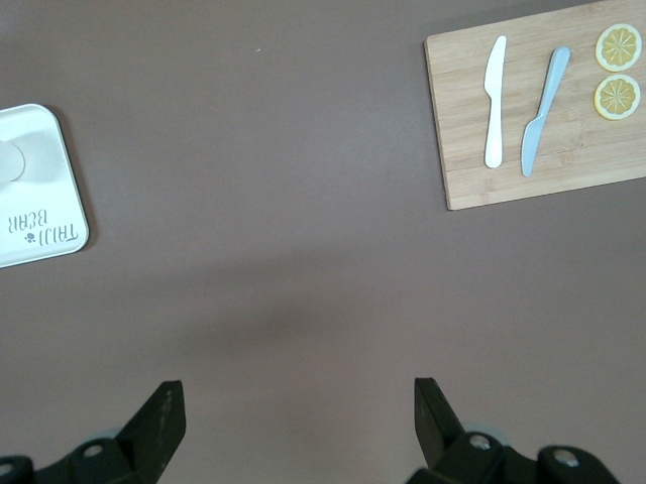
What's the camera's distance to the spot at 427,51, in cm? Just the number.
52.7
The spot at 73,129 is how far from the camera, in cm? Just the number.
56.8
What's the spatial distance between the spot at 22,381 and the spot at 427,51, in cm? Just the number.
79.7
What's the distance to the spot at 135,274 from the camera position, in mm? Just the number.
594
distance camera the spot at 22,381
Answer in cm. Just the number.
62.3
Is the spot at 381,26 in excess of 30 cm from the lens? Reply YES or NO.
YES
